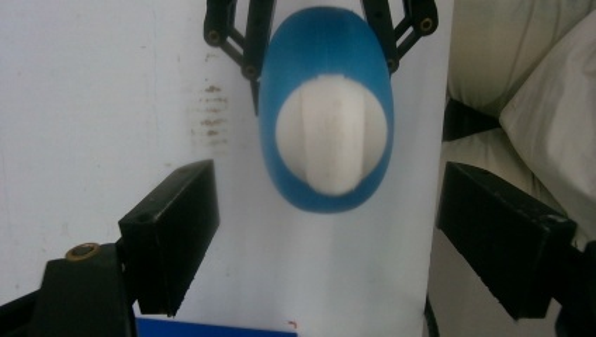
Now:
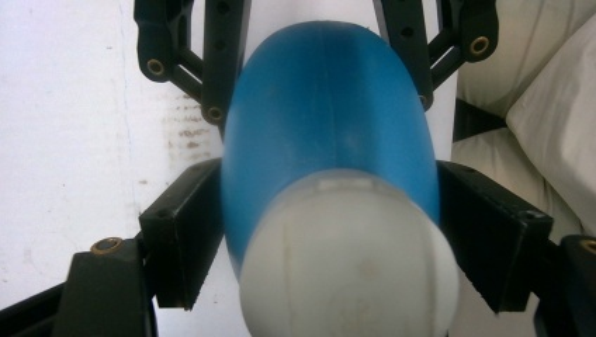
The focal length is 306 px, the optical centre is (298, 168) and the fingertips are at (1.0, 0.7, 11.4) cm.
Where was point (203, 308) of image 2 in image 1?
[216, 281]
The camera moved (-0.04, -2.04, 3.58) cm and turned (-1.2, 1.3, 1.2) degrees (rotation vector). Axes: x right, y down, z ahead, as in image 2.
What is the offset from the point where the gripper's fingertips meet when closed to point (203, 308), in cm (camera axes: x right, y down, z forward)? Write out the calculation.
Match in image 1: (216, 281)
Lens distortion: small
Without the rotation = (216, 281) rotated by (1.2, -1.3, -1.2) degrees = (211, 276)
Shift in y = 276 - 308 = -32 px
Pixels from centre = 276 - 168 = 108 px
Depth = (focal length × move down - pixels from centre × move ahead) / shift = (306 × (-2.04) - 108 × 3.58) / (-32) = (-624.24 - 386.64) / (-32) = -1010.88 / (-32) = 31.6 cm
Right of the camera = (x - centre x) × depth / focal length = (203 - 298) × 31.6 / 306 = -9.8 cm
Down from the camera = (y - centre y) × depth / focal length = (308 - 168) × 31.6 / 306 = 14.5 cm
Offset = (right, down, depth) - fingertips = (-9.8, 14.5, 31.6) - (1.0, 0.7, 11.4) = (-10.8, 13.8, 20.2) cm
Between the fingers? no
